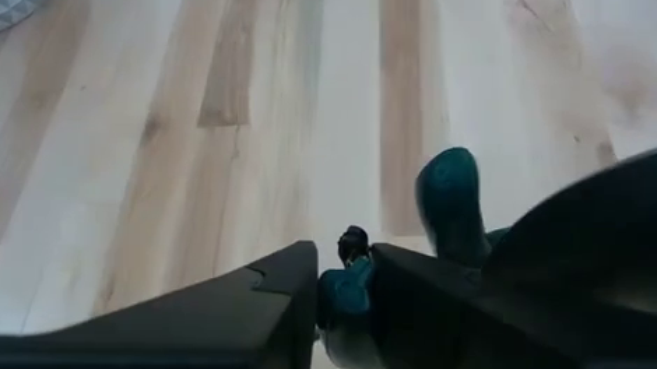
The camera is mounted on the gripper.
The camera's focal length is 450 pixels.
- distance camera to the spot at pixel <520, 354>: 5 centimeters
- depth at the spot at pixel <91, 151>: 30 centimeters
- distance between the spot at pixel <422, 250> and the spot at pixel <154, 23>: 26 centimeters
- the spot at pixel <256, 90> depth (from camera): 30 centimeters
- measured depth of the spot at pixel <422, 250>: 23 centimeters
- camera range to the spot at pixel <359, 3>: 31 centimeters
